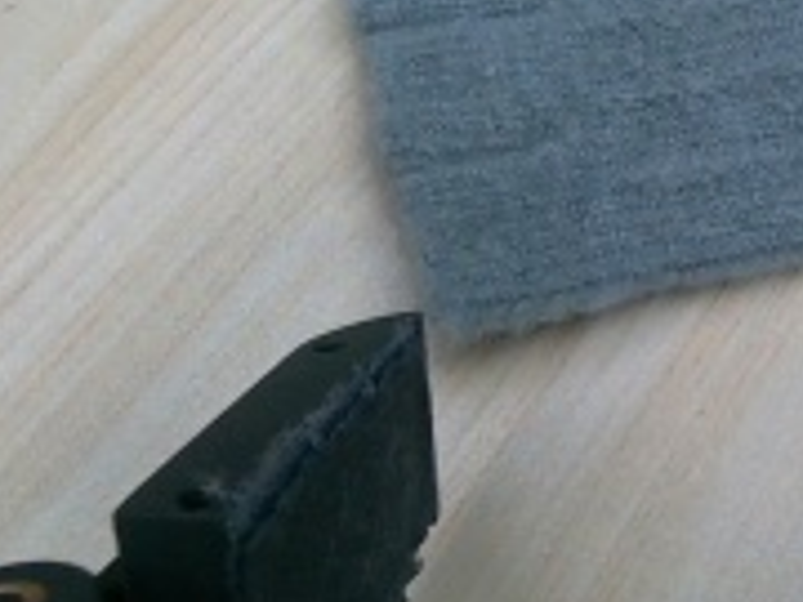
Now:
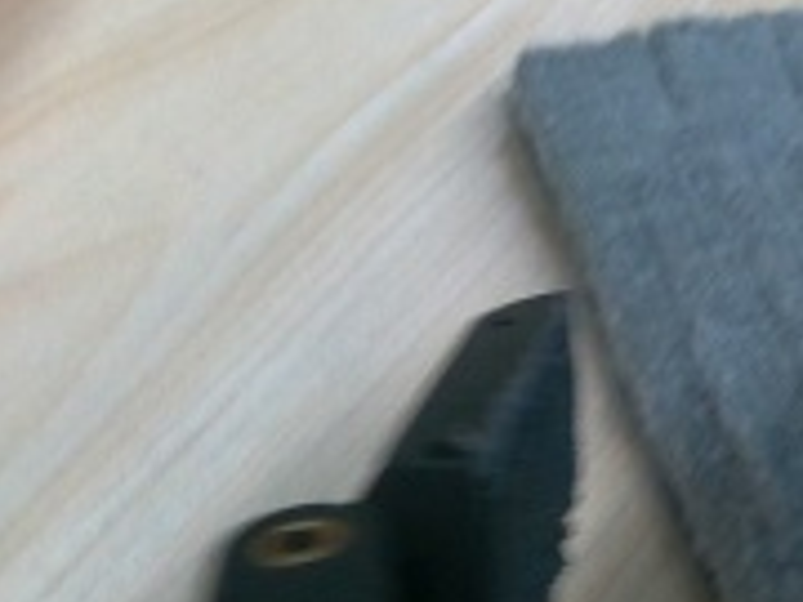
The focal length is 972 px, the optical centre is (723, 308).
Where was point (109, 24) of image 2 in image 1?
out of view
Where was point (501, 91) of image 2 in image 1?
out of view
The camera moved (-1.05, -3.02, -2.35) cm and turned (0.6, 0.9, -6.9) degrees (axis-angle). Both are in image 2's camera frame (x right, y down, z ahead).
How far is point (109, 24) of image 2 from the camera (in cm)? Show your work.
In image 1: out of view, so can't triangulate
Depth by eye ≈ 16.3 cm
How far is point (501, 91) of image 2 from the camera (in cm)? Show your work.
In image 1: out of view, so can't triangulate
Depth by eye ≈ 17.4 cm
